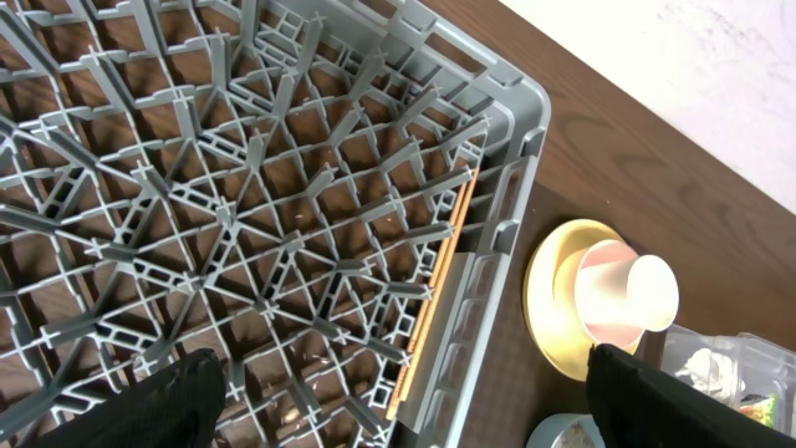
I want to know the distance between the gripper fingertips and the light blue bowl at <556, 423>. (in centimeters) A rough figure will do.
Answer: 42 centimeters
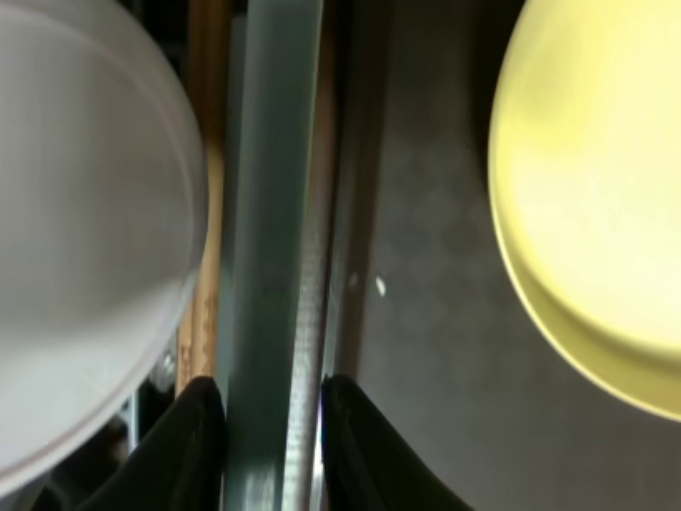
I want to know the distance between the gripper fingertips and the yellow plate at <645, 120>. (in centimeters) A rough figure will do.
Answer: 15 centimeters
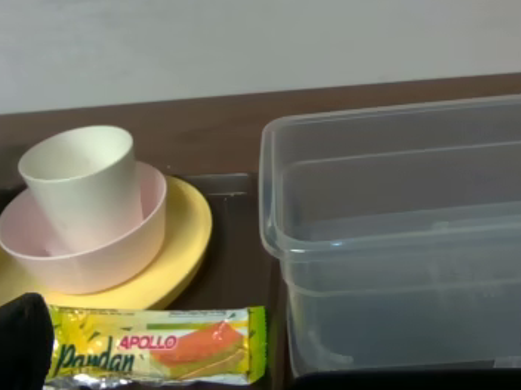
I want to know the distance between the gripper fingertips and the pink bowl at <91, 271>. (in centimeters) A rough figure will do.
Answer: 25 centimeters
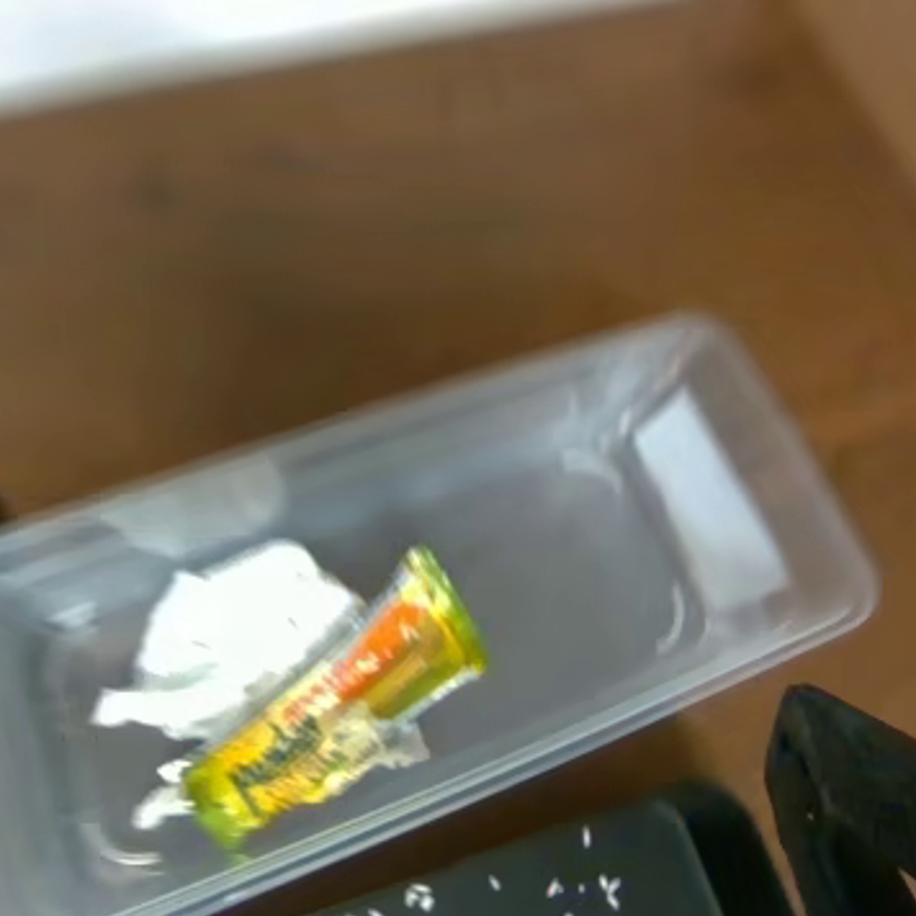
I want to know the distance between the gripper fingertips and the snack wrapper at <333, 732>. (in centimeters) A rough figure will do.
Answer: 24 centimeters
